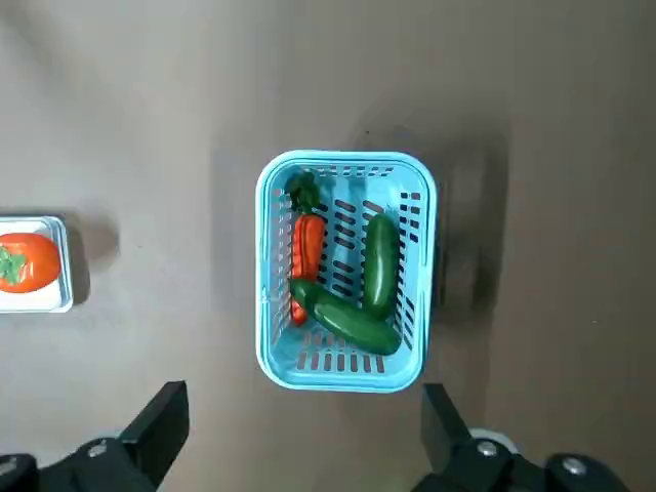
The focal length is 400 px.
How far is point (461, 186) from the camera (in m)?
0.573
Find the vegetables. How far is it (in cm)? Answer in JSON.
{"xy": [379, 267], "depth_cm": 55.3}
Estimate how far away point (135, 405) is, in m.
0.643
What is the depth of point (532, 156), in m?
0.564
